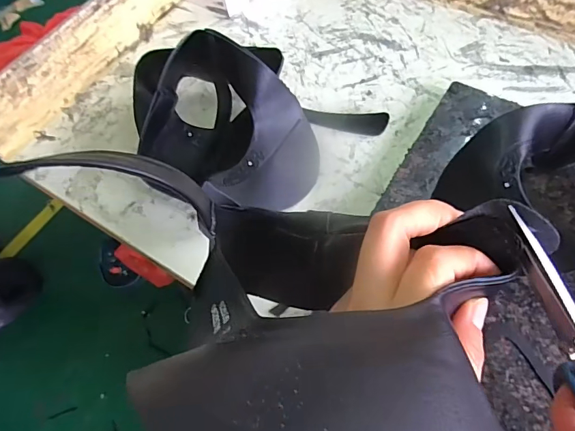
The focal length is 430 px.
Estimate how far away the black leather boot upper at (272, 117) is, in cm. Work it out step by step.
Endpoints: (136, 64), (319, 171)
True span ≈ 22.7 cm
Span in pixels = √((319 - 136)² + (171 - 64)²) = 212 px
Depth = focal length · true span / span in pixels = 430 · 22.7 / 212 = 46.0 cm
